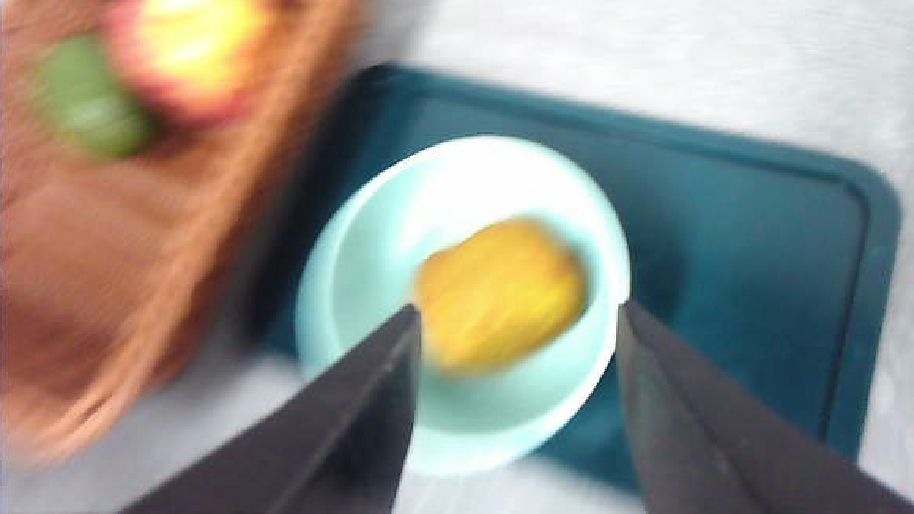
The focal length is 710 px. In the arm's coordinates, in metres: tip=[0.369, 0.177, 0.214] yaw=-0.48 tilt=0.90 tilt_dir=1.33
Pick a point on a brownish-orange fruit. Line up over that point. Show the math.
Brownish-orange fruit: pixel (500, 290)
Going straight down, the gripper lands at: (645, 445)
Error right in the picture ~ -0.044 m
Error up in the picture ~ 0.049 m
Picture right, in the arm's axes = (cos(yaw), sin(yaw)) = (cos(-0.48), sin(-0.48)) = (0.887, -0.462)
Picture up, in the arm's axes = (-sin(yaw), cos(yaw)) = (0.462, 0.887)
Move = error right * picture right + error up * picture up = -0.044 * (0.887, -0.462) + 0.049 * (0.462, 0.887) = (-0.016, 0.064) m
Target = tip + move = (0.369, 0.177) + (-0.016, 0.064) = (0.353, 0.241) m
Distance to move = sqrt((-0.016)**2 + 0.064**2) = 0.066 m
Lined up before the move (within 0.02 m)? 0.066 >= 0.02, so no
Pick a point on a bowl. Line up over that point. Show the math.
Bowl: pixel (464, 182)
Going straight down, the gripper lands at: (645, 445)
Error right in the picture ~ -0.062 m
Error up in the picture ~ 0.099 m
Picture right, in the arm's axes = (cos(yaw), sin(yaw)) = (cos(-0.48), sin(-0.48)) = (0.887, -0.462)
Picture up, in the arm's axes = (-sin(yaw), cos(yaw)) = (0.462, 0.887)
Move = error right * picture right + error up * picture up = -0.062 * (0.887, -0.462) + 0.099 * (0.462, 0.887) = (-0.009, 0.116) m
Target = tip + move = (0.369, 0.177) + (-0.009, 0.116) = (0.360, 0.293) m
Distance to move = sqrt((-0.009)**2 + 0.116**2) = 0.116 m
Lined up before the move (within 0.02 m)? 0.116 >= 0.02, so no
